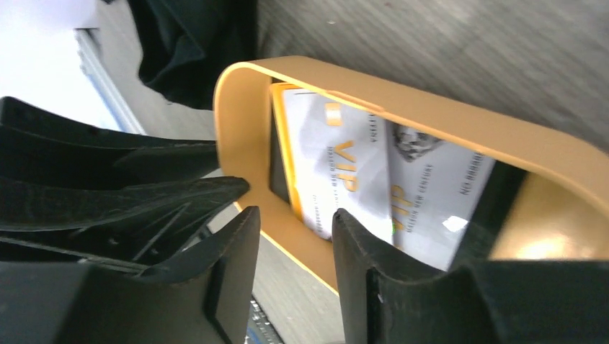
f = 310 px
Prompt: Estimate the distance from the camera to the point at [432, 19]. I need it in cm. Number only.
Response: 12.2

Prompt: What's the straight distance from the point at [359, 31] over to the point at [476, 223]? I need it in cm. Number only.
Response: 9.9

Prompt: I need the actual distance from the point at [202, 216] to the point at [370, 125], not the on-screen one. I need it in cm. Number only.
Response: 12.2

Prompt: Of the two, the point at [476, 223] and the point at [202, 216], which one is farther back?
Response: point at [202, 216]

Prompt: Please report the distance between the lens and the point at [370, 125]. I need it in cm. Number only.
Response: 13.4

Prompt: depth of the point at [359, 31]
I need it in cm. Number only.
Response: 14.6

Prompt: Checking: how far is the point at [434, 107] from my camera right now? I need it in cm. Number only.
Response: 10.8

